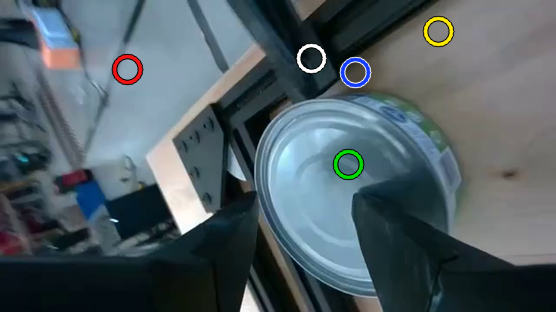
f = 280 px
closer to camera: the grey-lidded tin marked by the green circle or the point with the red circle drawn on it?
the grey-lidded tin marked by the green circle
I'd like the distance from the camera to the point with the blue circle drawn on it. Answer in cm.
12.1 cm
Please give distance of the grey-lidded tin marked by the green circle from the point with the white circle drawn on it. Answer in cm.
4.5 cm
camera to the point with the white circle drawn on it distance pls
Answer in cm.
11.4 cm
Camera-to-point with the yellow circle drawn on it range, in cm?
9.7 cm
